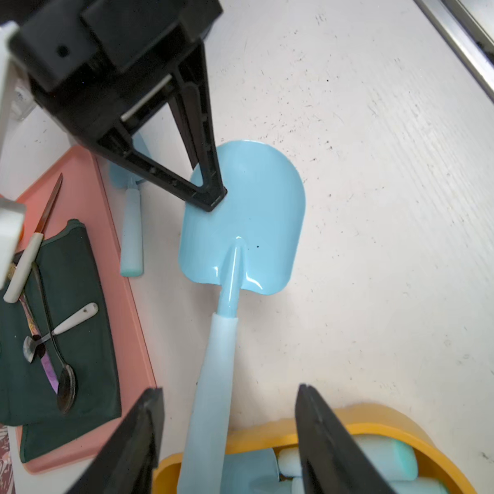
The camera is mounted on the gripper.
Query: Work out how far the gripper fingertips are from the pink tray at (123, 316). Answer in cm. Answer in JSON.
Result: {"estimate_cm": 29}
